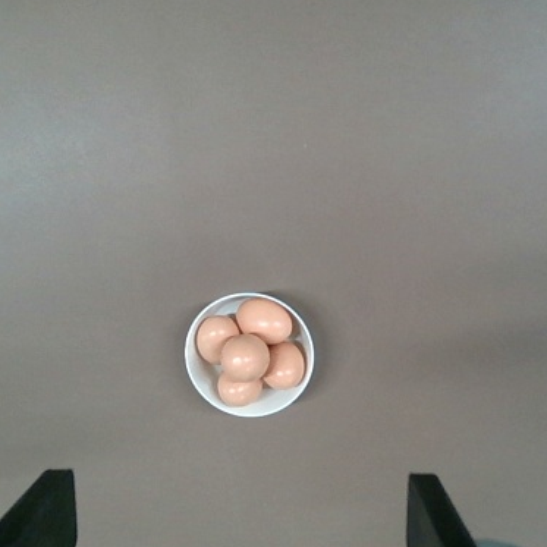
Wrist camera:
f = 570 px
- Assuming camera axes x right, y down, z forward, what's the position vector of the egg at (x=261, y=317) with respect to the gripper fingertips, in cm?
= (-0.9, -2.5, 35.2)
